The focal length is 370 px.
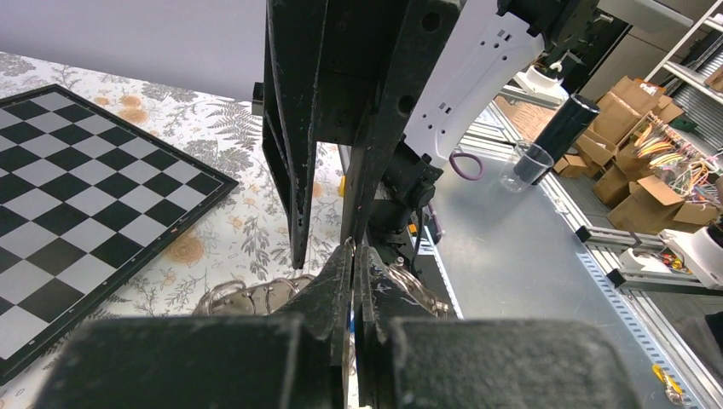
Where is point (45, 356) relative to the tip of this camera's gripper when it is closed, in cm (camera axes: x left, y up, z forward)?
(28.0, -11.3, 17.3)

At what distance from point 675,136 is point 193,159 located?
3904 mm

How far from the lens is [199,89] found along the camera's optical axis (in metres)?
0.705

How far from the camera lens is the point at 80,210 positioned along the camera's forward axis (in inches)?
16.11

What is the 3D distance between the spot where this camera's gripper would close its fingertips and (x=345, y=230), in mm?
25

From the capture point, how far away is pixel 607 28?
12.171 ft

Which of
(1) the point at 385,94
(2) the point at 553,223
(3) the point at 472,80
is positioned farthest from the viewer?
(2) the point at 553,223

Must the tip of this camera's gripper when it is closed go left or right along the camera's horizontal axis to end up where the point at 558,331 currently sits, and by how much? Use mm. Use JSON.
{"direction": "right", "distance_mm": 20}

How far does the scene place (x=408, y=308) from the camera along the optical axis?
0.083 meters

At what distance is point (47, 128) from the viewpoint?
0.474 metres

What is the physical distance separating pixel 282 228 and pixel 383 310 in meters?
0.454

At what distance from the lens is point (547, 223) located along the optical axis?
0.776 meters

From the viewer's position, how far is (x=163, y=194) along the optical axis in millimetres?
465

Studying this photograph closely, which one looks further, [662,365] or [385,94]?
[662,365]

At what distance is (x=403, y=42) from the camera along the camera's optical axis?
0.454 feet

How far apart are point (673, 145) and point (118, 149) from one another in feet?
12.630

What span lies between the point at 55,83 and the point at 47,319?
0.433m

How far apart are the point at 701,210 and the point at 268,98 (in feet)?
10.460

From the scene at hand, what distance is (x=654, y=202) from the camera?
2514mm

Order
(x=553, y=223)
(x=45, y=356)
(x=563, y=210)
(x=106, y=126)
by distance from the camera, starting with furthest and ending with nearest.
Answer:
(x=563, y=210) > (x=553, y=223) > (x=106, y=126) > (x=45, y=356)

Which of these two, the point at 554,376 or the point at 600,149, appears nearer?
the point at 554,376

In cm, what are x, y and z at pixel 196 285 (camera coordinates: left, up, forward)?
(19.0, -8.8, 41.7)

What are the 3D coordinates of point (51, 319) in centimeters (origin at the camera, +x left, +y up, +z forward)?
(28.0, -10.0, 32.6)

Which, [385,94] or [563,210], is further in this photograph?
[563,210]

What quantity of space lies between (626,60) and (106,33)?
15.728 feet

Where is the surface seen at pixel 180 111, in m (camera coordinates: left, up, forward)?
(0.314, 0.167, 0.625)

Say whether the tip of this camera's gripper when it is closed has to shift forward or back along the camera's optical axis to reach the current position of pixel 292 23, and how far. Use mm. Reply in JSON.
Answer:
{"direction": "back", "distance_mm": 21}
